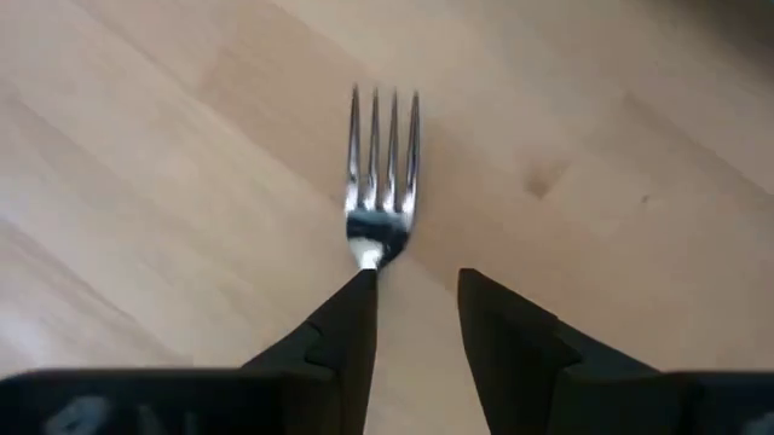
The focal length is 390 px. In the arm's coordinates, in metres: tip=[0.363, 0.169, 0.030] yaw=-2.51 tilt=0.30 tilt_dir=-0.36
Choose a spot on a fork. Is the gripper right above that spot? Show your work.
Fork: pixel (380, 218)
Spot straight below the gripper: (429, 256)
Gap right in the image ≈ -0.018 m
Gap up in the image ≈ 0.014 m
Image right, in the arm's axes = (cos(yaw), sin(yaw)) = (cos(-2.51), sin(-2.51)) = (-0.807, -0.590)
Image up, in the arm's axes = (-sin(yaw), cos(yaw)) = (0.590, -0.807)
Move = gap right × image right + gap up × image up = -0.018 × (-0.807, -0.590) + 0.014 × (0.590, -0.807) = (0.023, -0.001) m
Target = tip + move = (0.363, 0.169) + (0.023, -0.001) = (0.386, 0.168) m
Distance to move = √(0.023² + (-0.001)²) = 0.023 m
Lined up (within 0.02 m)? 0.023 ≥ 0.02, so no
